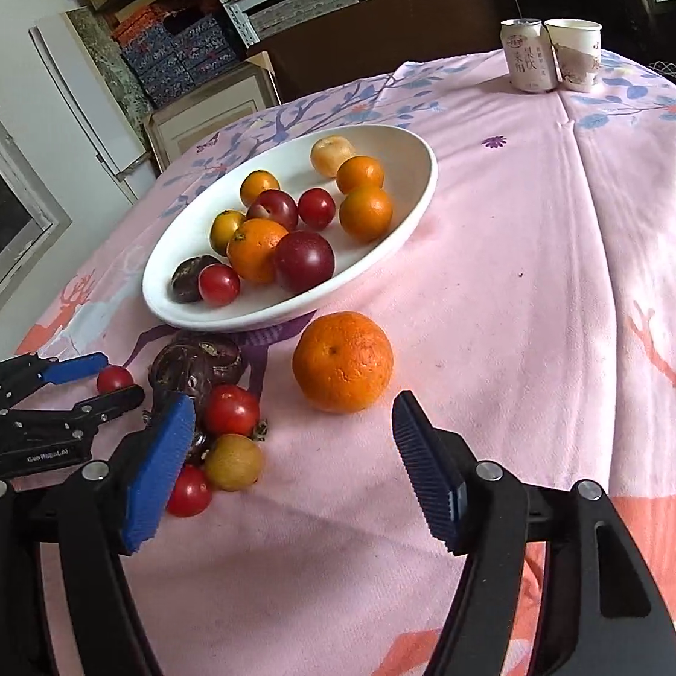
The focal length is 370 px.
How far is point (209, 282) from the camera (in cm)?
25.1
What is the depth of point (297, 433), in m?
0.18
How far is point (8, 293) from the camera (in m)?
1.01
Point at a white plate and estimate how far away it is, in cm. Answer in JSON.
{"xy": [407, 159], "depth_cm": 26.9}
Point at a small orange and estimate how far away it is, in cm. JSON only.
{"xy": [344, 353], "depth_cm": 15.8}
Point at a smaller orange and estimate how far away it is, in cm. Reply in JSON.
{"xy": [364, 211], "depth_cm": 22.7}
